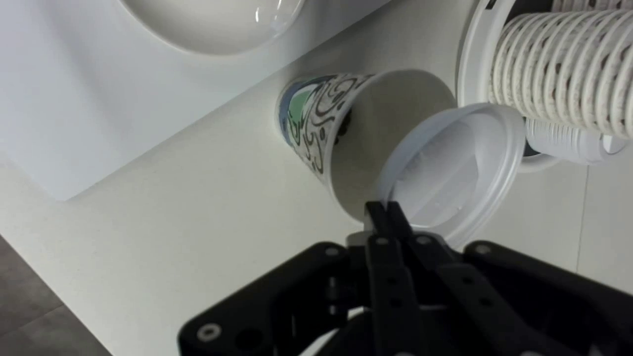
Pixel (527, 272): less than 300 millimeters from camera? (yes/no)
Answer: yes
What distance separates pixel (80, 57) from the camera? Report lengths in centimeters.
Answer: Depth: 20.5 centimeters.
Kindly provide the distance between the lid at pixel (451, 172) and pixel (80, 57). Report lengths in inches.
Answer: 8.6 inches or so.
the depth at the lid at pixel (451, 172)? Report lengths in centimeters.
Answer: Looks like 19.8 centimeters.
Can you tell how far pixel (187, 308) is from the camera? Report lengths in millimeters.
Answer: About 299 millimeters from the camera.
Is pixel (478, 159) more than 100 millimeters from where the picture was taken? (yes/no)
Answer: yes
